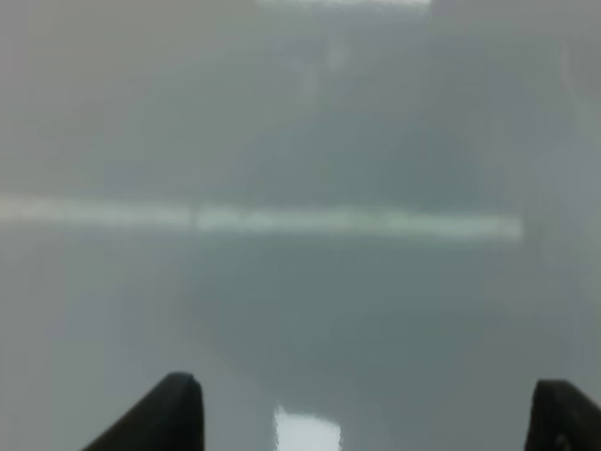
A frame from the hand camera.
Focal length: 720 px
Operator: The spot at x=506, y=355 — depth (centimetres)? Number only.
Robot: 22.6
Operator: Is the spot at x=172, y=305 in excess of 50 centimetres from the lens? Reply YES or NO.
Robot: NO.
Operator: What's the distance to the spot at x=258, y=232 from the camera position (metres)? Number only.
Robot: 0.229
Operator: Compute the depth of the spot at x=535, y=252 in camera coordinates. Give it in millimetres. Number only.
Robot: 223
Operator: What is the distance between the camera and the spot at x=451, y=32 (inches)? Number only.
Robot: 8.6
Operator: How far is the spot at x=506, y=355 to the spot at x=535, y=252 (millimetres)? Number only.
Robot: 34
